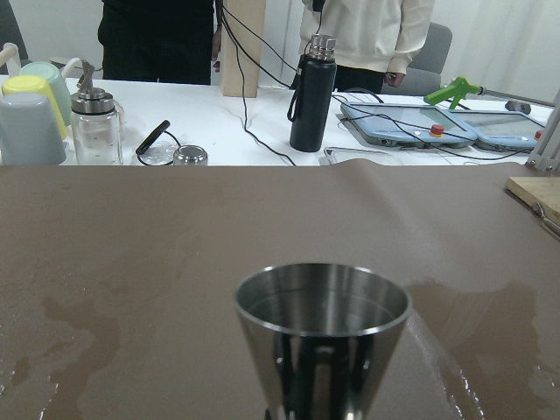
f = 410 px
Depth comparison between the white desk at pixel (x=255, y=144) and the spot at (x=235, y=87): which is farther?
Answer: The spot at (x=235, y=87)
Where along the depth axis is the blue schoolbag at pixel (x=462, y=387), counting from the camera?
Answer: Not in frame
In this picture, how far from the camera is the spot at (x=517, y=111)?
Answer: 1.241 m
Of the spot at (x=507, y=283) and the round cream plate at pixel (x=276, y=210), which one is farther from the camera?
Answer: No round cream plate in this image
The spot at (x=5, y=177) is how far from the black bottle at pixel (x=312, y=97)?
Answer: 0.544 m
